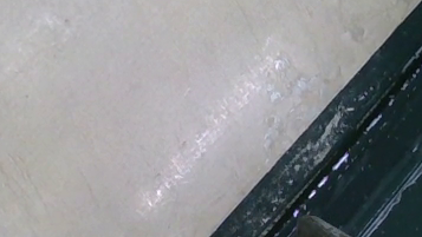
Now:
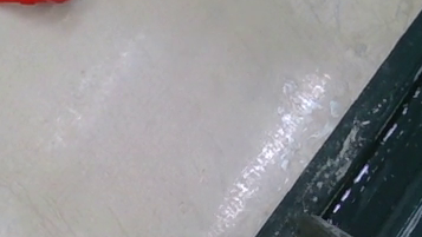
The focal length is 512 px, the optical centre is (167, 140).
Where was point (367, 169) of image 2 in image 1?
[346, 157]
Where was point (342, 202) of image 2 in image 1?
[318, 188]
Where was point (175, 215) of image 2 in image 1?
[150, 186]
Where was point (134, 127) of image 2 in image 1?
[116, 89]
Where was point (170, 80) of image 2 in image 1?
[161, 42]
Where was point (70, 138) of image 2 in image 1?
[46, 93]
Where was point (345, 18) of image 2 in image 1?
out of view
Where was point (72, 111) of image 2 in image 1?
[51, 63]
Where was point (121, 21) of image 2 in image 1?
out of view
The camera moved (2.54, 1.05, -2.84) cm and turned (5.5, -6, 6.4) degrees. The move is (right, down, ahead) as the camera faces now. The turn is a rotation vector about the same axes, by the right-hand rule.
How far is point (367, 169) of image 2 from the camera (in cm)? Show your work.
In image 1: (346, 157)
Lens distortion: small
Without the rotation = (346, 157) rotated by (-5.5, 6, -6.4) degrees = (414, 184)
Shift in x = 414 − 367 = 47 px
Pixels from centre = 414 − 167 = 247 px
Depth = (focal length × move right − pixels from centre × move ahead) / shift = (512 × 2.54 − 247 × (-2.84)) / 47 = (1300.48 − (-701.48)) / 47 = 2001.96 / 47 = 42.6 cm
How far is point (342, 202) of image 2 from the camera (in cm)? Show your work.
In image 1: (318, 188)
Lens distortion: small
Without the rotation = (318, 188) rotated by (-5.5, 6, -6.4) degrees = (388, 220)
Shift in x = 388 − 342 = 46 px
Pixels from centre = 388 − 167 = 221 px
Depth = (focal length × move right − pixels from centre × move ahead) / shift = (512 × 2.54 − 221 × (-2.84)) / 46 = (1300.48 − (-627.64)) / 46 = 1928.12 / 46 = 41.9 cm
